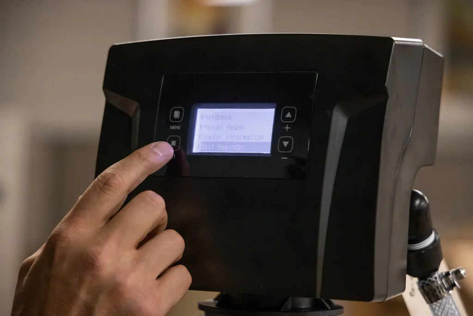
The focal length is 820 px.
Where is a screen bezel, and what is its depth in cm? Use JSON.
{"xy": [240, 94], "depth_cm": 51.8}
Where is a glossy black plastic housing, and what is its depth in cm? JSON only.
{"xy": [337, 166], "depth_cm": 49.0}
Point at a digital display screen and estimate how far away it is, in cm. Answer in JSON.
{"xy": [233, 129], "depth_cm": 51.3}
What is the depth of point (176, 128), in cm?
52.8
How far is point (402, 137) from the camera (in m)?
0.50
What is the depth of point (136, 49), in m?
0.56
